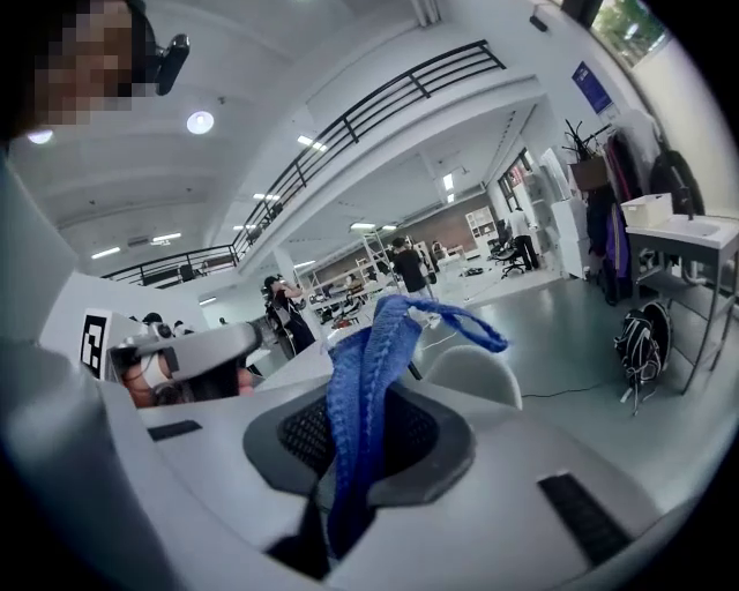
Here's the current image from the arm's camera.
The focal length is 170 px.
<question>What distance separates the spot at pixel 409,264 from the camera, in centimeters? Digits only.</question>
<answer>286</answer>
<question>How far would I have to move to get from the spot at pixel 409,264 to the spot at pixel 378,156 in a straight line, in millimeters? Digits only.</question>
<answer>1731</answer>
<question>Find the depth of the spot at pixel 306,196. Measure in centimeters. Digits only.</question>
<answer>271</answer>
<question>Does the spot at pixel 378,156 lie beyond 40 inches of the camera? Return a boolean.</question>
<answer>true</answer>
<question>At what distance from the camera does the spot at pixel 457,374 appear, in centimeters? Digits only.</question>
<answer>45</answer>
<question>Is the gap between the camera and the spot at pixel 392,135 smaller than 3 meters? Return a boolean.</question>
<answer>true</answer>
